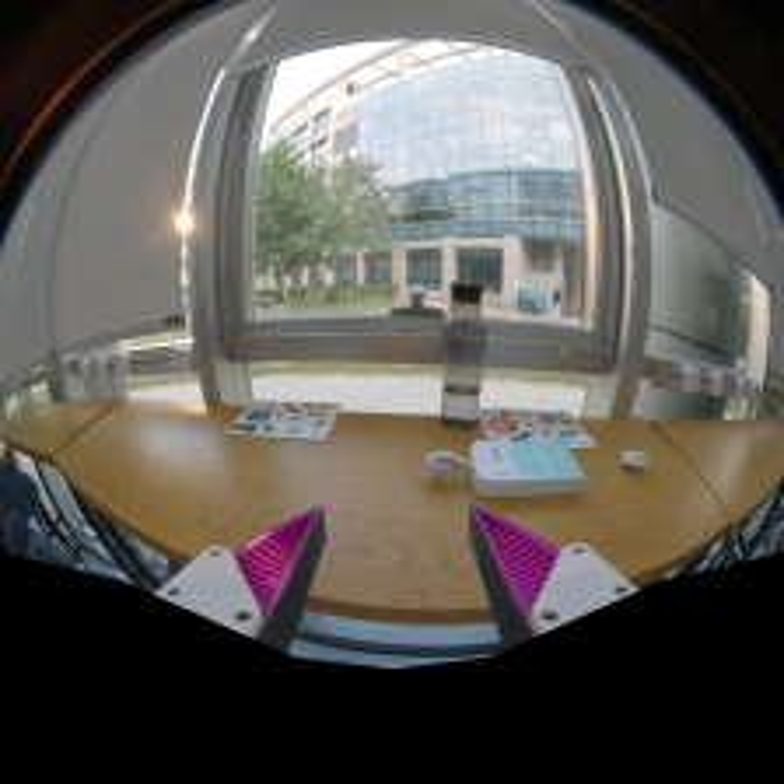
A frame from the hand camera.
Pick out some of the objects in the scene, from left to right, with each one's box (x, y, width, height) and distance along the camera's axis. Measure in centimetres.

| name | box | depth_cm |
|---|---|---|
| sticker sheet | [224, 402, 116, 39] | 56.8 |
| clear water bottle | [441, 280, 45, 150] | 47.7 |
| white power strip | [472, 441, 116, 56] | 37.7 |
| sticker sheet | [480, 410, 118, 38] | 54.4 |

